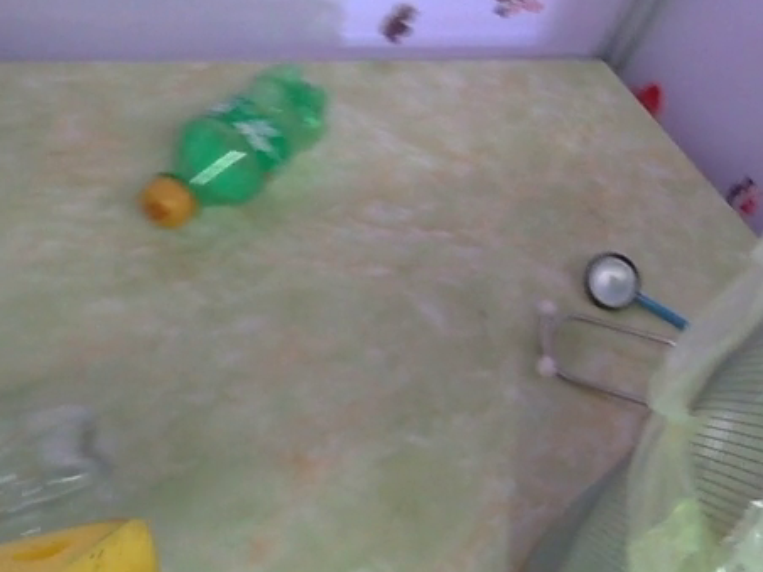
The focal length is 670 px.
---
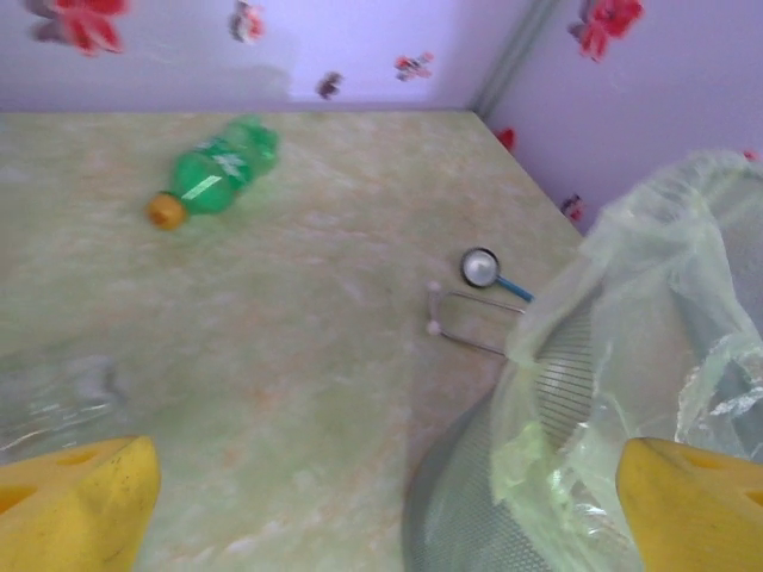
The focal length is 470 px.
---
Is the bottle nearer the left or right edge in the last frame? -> left
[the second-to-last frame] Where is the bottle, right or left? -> left
